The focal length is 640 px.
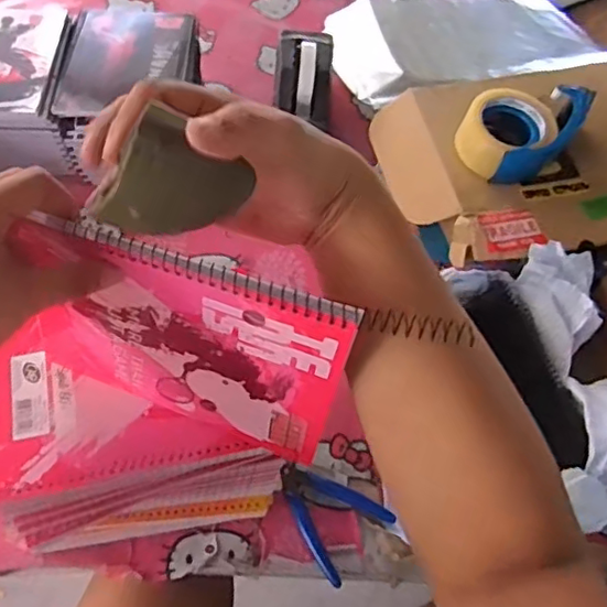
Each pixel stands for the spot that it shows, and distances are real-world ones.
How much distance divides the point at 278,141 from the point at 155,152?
0.184 ft

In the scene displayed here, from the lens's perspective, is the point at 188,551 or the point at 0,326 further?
the point at 188,551

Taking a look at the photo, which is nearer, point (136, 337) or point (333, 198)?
point (333, 198)

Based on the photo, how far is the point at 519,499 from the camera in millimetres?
316

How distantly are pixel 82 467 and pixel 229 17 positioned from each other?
823 millimetres

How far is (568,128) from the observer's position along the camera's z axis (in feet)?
2.50

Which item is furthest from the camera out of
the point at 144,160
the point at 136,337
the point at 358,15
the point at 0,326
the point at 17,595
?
the point at 17,595

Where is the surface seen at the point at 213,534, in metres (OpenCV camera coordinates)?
(-0.086, 0.213, 0.597)

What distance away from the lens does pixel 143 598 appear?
0.61 meters

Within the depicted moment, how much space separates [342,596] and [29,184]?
3.752 feet

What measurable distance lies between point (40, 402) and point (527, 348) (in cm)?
52.3

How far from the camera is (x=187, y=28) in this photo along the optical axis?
2.636ft

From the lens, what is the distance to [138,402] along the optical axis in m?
0.44

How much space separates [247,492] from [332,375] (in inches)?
7.35

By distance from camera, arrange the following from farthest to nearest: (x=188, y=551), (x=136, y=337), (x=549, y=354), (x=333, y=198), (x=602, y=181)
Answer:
1. (x=602, y=181)
2. (x=549, y=354)
3. (x=188, y=551)
4. (x=136, y=337)
5. (x=333, y=198)

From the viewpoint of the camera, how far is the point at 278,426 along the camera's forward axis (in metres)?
0.41

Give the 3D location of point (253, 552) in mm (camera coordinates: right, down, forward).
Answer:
(-48, 228, 599)

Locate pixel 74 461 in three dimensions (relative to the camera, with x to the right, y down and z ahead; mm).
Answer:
(-150, 102, 409)

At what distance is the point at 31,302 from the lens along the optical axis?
314mm

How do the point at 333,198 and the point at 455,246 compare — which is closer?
the point at 333,198

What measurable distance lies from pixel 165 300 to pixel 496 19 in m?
0.86

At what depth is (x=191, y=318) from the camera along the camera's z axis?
355 millimetres

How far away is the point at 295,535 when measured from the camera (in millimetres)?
607
